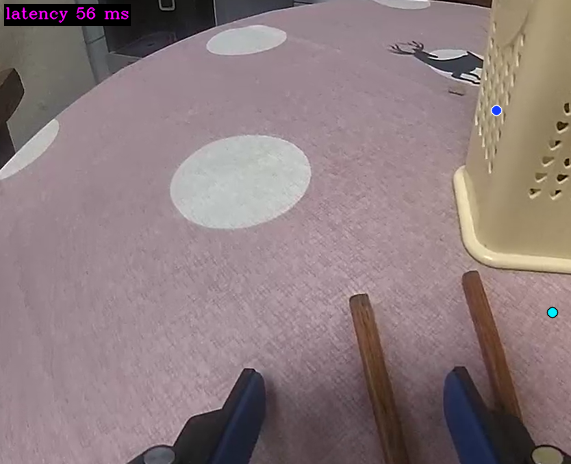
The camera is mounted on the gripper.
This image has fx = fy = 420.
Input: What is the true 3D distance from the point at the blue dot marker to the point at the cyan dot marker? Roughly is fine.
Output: 8 cm
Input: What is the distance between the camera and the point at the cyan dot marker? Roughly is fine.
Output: 13 cm
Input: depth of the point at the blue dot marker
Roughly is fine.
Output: 13 cm
